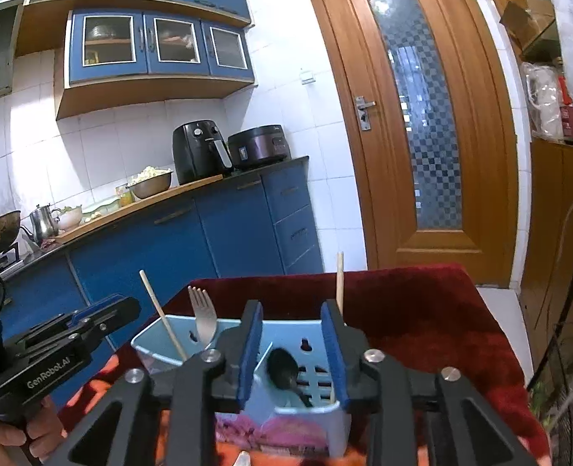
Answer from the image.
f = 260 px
* **distance from the dark spoon at <283, 371> to the spot at pixel <372, 74> (inches):** 51.6
* **the dark spoon at <283, 371> depth (inches):** 7.5
* **nearer item, the spot at pixel <174, 232> vs the spot at pixel <372, 74>:** spot at pixel <174, 232>
* **estimated depth of the spot at pixel <442, 198> (inches):** 43.4
* **which farther the spot at pixel <273, 231> vs the spot at pixel <143, 192>:** spot at pixel <273, 231>
* **the spot at pixel <402, 168> vs the spot at pixel <479, 127> nearer:** spot at pixel <479, 127>
* **distance from the spot at pixel <479, 127> to the spot at pixel <143, 192> (inches):** 58.0
